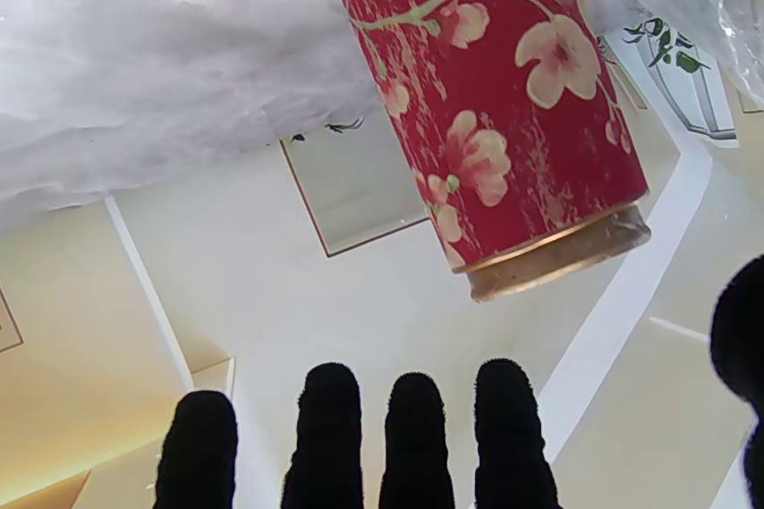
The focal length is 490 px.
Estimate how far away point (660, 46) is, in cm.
66.4
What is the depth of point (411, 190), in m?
0.513
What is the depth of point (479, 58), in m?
0.197
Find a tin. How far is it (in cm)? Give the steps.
Location: (505, 129)
Endpoints: (403, 152), (610, 78)
Span in the image = √((610 − 403)² + (152 − 78)²) = 220 px
True span ≈ 9.6 cm
Depth = focal length × true span / span in the image = 490 × 9.6 / 220 = 21.4 cm
